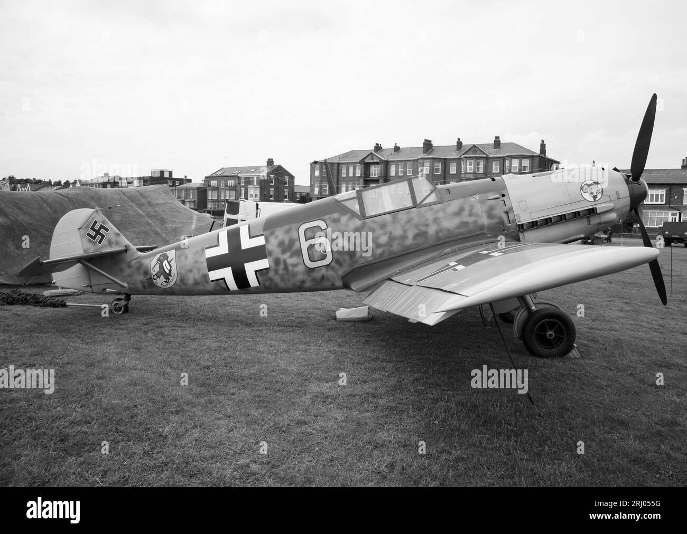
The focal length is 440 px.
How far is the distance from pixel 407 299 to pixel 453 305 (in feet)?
4.65

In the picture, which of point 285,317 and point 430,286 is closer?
point 430,286

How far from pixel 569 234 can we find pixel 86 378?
6.52 metres

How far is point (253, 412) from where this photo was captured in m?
3.95

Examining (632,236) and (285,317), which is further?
(632,236)

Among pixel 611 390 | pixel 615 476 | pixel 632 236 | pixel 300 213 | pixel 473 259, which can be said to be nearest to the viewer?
pixel 615 476

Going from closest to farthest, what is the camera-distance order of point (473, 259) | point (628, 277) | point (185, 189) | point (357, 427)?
point (357, 427) → point (473, 259) → point (628, 277) → point (185, 189)

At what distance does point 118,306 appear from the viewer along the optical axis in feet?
24.6

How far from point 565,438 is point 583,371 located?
1.86 m

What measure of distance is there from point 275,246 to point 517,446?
426cm

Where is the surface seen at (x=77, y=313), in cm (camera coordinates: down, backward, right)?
(79, -754, -455)

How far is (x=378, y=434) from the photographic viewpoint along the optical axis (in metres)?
3.61

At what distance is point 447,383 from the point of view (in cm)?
469

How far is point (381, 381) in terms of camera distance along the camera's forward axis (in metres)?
4.77

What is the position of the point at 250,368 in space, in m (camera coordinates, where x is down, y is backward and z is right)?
(1.16, -5.04, -1.07)

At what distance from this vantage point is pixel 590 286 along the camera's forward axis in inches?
441

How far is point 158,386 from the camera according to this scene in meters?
4.46

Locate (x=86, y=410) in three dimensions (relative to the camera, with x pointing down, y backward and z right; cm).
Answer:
(127, -391, -228)

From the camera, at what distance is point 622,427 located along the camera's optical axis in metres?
3.74

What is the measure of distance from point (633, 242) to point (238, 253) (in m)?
28.0

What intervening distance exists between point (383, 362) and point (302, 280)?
1.84 m

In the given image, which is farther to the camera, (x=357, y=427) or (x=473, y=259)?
(x=473, y=259)

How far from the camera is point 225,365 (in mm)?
5133
